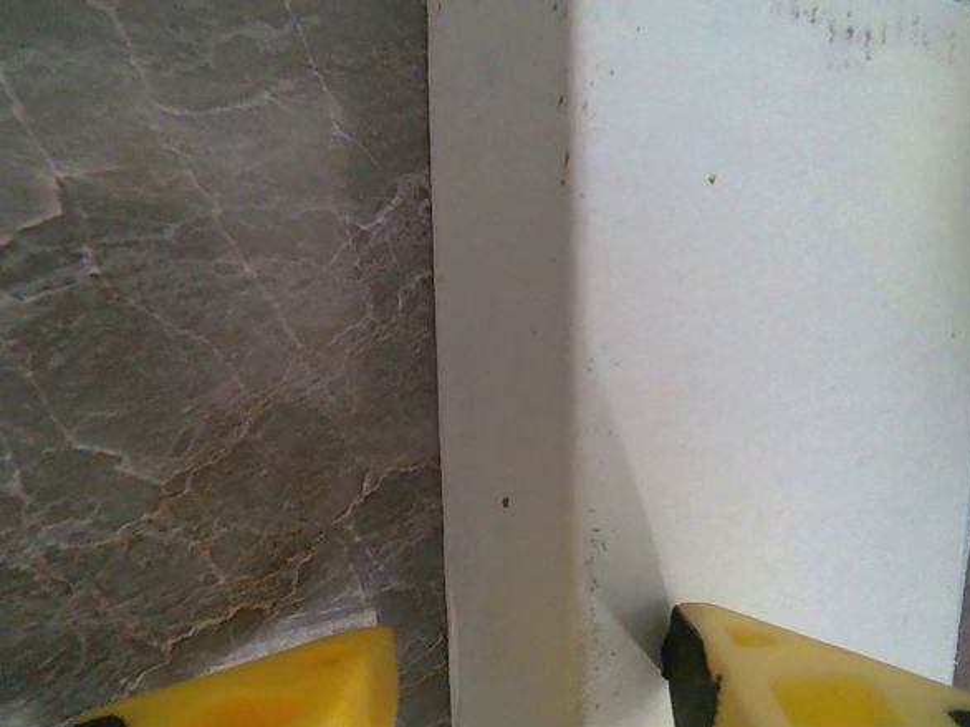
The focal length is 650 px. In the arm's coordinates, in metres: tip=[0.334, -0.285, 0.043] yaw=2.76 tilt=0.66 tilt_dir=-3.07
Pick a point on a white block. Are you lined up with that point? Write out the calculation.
White block: at (719, 211)
Spot straight below the gripper: (529, 640)
Gap right in the image ≈ 0.023 m
Gap up in the image ≈ 0.059 m
Image right, in the arm's axes = (cos(yaw), sin(yaw)) = (cos(2.76), sin(2.76)) = (-0.928, 0.372)
Image up, in the arm's axes = (-sin(yaw), cos(yaw)) = (-0.372, -0.928)
Move = gap right · image right + gap up · image up = 0.023 · (-0.928, 0.372) + 0.059 · (-0.372, -0.928) = (-0.043, -0.046) m
Goal = tip + move = (0.334, -0.285) + (-0.043, -0.046) = (0.291, -0.331) m
Distance to move = √((-0.043)² + (-0.046)²) = 0.063 m
Lined up (within 0.02 m)? 0.063 ≥ 0.02, so no
